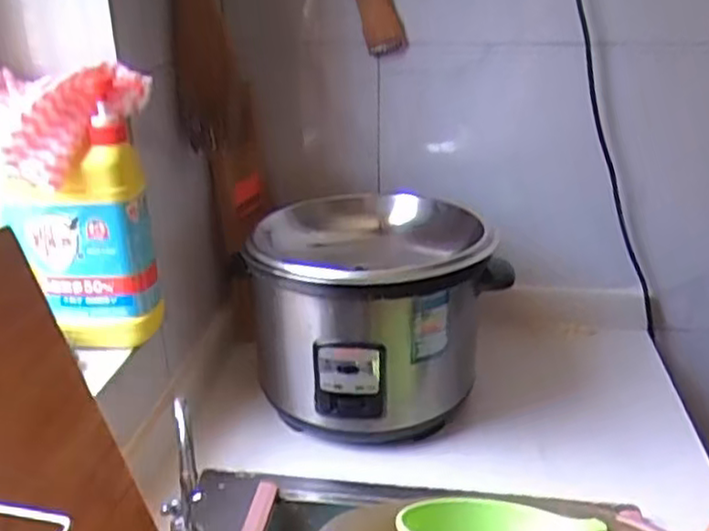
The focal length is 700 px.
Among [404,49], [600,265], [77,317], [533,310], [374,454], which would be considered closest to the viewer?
[77,317]

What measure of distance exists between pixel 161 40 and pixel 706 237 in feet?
2.54

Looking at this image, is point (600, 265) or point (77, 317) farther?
point (600, 265)

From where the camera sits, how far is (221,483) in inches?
29.16

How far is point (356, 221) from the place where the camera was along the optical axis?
34.90 inches

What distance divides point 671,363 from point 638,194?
25.9cm

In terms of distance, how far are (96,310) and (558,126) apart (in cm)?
89.3

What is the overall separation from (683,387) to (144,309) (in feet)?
2.49

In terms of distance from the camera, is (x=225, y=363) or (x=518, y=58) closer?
(x=225, y=363)

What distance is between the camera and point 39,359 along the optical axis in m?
0.47

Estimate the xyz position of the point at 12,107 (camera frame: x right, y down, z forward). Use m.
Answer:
(-0.300, -0.139, 0.611)

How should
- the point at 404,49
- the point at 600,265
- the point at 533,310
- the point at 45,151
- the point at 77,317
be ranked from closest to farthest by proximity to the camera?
the point at 45,151 → the point at 77,317 → the point at 404,49 → the point at 533,310 → the point at 600,265

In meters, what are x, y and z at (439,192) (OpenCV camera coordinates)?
(0.157, -0.135, 1.291)

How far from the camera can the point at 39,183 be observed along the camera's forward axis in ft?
2.04

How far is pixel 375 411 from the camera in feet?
2.47

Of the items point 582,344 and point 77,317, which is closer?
point 77,317

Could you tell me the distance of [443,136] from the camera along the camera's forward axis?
115.4 cm

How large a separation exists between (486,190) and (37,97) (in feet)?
2.80

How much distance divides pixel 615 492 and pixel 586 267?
0.76 meters

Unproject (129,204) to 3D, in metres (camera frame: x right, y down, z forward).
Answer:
(-0.213, -0.057, 0.658)

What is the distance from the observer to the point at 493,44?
37.72 inches

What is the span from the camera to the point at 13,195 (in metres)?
0.64

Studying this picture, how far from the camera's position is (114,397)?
724 mm
